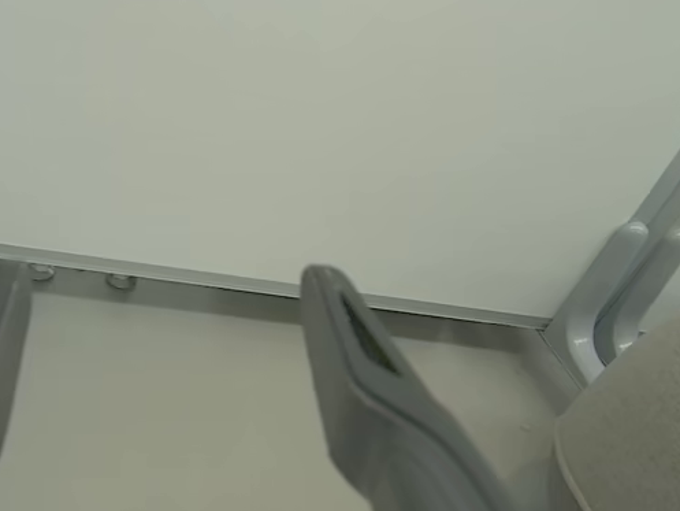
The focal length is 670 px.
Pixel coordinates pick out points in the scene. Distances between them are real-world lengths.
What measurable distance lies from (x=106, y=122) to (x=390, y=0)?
0.285m

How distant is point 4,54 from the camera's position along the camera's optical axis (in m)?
0.543

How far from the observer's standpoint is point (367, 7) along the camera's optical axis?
2.062 feet

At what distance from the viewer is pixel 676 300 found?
99.6cm

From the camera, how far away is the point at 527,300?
3.049 ft

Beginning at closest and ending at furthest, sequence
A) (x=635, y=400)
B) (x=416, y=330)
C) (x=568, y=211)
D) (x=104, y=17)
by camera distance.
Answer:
(x=104, y=17) < (x=635, y=400) < (x=568, y=211) < (x=416, y=330)

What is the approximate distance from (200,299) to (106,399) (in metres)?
0.220

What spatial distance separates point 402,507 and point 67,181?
63.8 cm

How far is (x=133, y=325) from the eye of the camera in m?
0.764

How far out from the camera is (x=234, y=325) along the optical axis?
2.735 ft

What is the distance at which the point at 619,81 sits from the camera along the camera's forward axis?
2.499 ft

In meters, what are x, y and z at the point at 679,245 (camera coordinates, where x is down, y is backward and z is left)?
(-0.012, -0.919, -0.391)

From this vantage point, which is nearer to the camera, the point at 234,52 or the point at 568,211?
the point at 234,52

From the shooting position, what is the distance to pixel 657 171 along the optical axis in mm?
850

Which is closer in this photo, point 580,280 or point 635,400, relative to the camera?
point 635,400

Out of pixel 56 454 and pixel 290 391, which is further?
pixel 290 391

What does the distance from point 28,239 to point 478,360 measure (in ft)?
2.004

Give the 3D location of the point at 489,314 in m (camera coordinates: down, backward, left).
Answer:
(0.075, -0.928, -0.182)

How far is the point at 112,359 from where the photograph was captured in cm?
70.5

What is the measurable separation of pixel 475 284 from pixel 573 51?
292 mm

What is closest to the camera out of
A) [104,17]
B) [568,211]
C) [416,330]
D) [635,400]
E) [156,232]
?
[104,17]

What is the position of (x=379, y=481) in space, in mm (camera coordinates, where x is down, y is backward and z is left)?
(26, -81, -4)

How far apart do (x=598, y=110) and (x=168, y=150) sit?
445 millimetres
